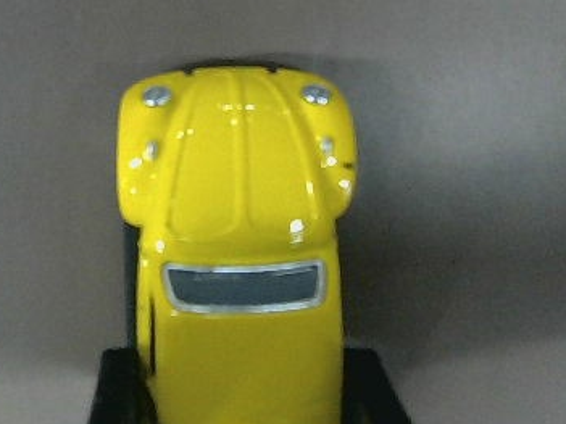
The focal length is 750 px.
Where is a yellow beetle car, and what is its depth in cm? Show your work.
Position in the image: (236, 155)
Endpoints: (136, 283), (339, 283)
Span in pixels = 339 - 136 = 203 px
Physical span ≈ 3.8 cm
Depth = focal length × physical span / span in pixels = 750 × 3.8 / 203 = 14.0 cm
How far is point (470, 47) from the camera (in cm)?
17.1
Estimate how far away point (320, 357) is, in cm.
13.7
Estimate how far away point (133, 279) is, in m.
0.169
